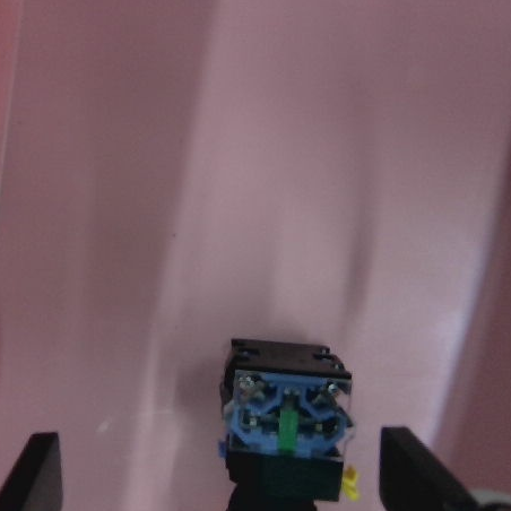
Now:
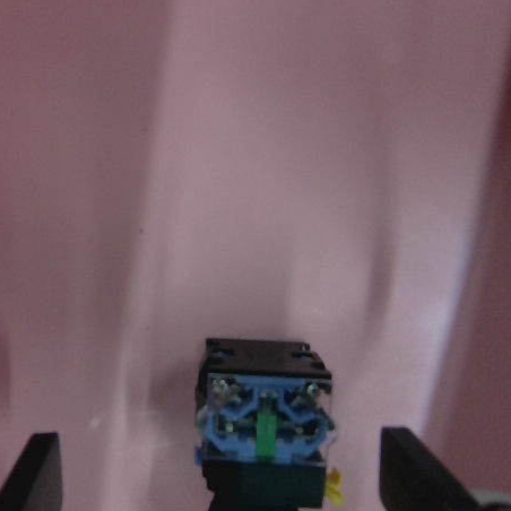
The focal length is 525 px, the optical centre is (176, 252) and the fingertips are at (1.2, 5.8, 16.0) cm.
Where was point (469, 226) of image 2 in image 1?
[485, 239]
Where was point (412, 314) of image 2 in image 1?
[426, 323]
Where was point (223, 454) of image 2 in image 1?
[247, 446]
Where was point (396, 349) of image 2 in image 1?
[410, 355]
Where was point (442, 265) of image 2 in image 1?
[457, 276]
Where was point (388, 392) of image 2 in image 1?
[403, 396]
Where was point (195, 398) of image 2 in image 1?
[220, 394]
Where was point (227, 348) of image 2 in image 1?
[252, 348]
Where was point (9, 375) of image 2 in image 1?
[43, 374]
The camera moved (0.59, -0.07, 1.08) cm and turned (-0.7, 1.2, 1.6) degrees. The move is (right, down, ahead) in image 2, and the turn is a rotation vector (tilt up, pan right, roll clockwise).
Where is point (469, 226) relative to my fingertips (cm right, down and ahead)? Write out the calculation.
Match in image 1: (485, 239)
Lens distortion: small
With the camera's turn undone = (485, 239) rotated by (0.7, -1.2, -1.6) degrees = (470, 224)
Shift in y = 224 - 226 = -2 px, too small to triangulate
Estimated depth: about 15.6 cm
Right of the camera = (x - centre x) * depth / focal length = (469 - 176) * 15.6 / 525 = 8.7 cm
Down from the camera = (y - centre y) * depth / focal length = (226 - 252) * 15.6 / 525 = -0.8 cm
Offset = (right, down, depth) - fingertips = (8.7, -0.8, 15.6) - (1.2, 5.8, 16.0) = (7.5, -6.6, -0.4) cm
Is that point where the fingertips would close? no
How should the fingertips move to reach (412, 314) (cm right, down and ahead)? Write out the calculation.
Match in image 1: (426, 323)
Lens distortion: small
With the camera's turn undone = (426, 323) rotated by (0.7, -1.2, -1.6) degrees = (414, 309)
Shift in y = 309 - 314 = -5 px, too small to triangulate
Estimated depth: about 16.1 cm
Right of the camera = (x - centre x) * depth / focal length = (412 - 176) * 16.1 / 525 = 7.2 cm
Down from the camera = (y - centre y) * depth / focal length = (314 - 252) * 16.1 / 525 = 1.9 cm
Offset = (right, down, depth) - fingertips = (7.2, 1.9, 16.1) - (1.2, 5.8, 16.0) = (6.0, -3.9, 0.1) cm
Is that point where the fingertips would close? no
